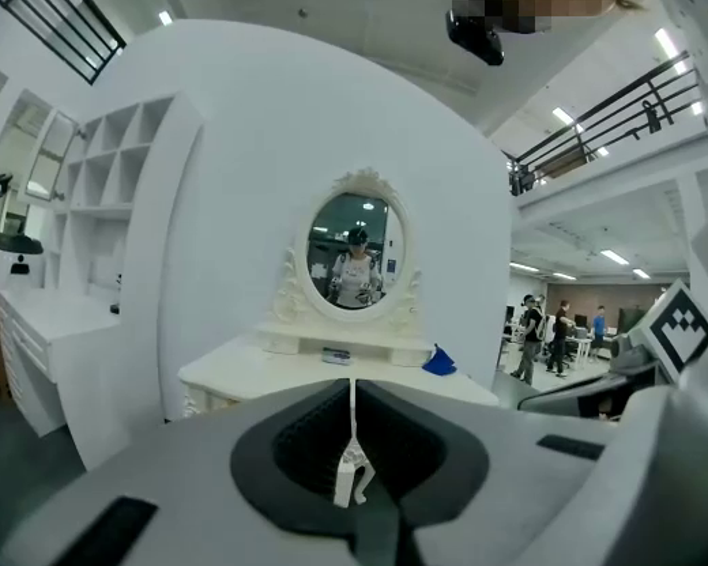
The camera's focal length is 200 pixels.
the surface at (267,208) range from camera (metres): 0.899
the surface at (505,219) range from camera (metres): 1.045
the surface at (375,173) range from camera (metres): 0.877
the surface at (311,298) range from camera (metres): 0.880
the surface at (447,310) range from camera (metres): 0.971
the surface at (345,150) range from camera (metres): 0.928
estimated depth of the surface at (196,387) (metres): 0.449
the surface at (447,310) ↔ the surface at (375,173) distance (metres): 0.749
